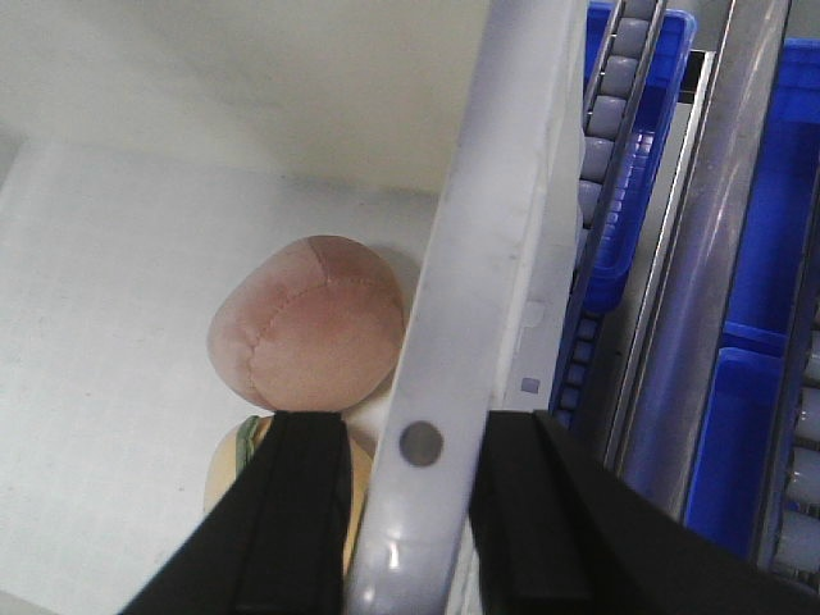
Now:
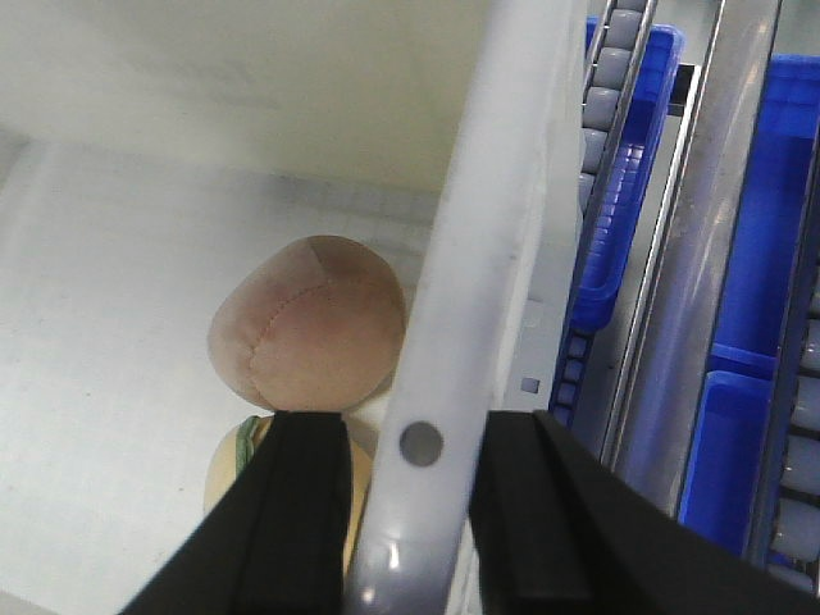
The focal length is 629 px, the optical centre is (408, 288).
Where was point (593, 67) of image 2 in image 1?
[609, 42]
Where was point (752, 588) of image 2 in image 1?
on the gripper
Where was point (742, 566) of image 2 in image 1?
on the gripper
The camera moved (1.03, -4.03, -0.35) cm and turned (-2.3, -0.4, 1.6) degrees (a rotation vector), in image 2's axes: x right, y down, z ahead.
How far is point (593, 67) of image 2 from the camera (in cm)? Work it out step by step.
Same point in image 1: (609, 42)
Lens distortion: small
Without the rotation = (609, 42) rotated by (2.3, 0.4, -1.6) degrees = (610, 6)
Parallax in y = 6 - 67 = -61 px
Pixels from centre = 6 - 288 = -282 px
Depth = (focal length * move down - pixels from centre * move ahead) / parallax = (629 * (-4.03) - (-282) * (-0.35)) / (-61) = (-2534.87 - 98.7) / (-61) = -2633.57 / (-61) = 43.2 cm
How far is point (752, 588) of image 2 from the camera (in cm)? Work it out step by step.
Same point in image 1: it moves with the camera, so can't triangulate
Estimated depth ≈ 6.5 cm
